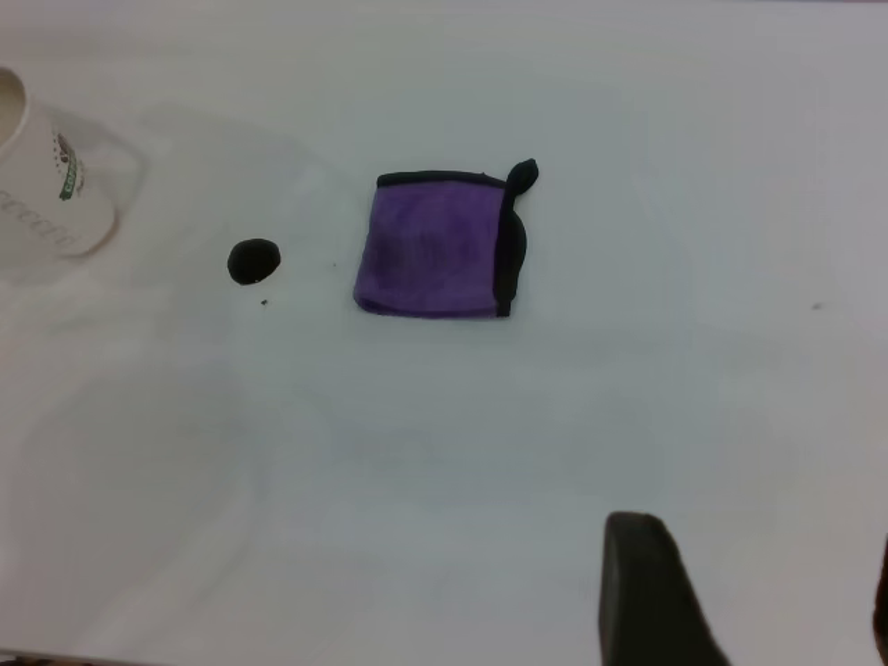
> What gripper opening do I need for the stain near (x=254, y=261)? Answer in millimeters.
Around 38mm.
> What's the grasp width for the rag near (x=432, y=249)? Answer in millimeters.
Around 114mm.
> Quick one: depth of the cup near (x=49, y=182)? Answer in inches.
Around 22.1in.
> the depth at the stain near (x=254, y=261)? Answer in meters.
Around 0.611m.
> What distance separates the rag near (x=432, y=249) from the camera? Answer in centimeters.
Around 59.6cm.
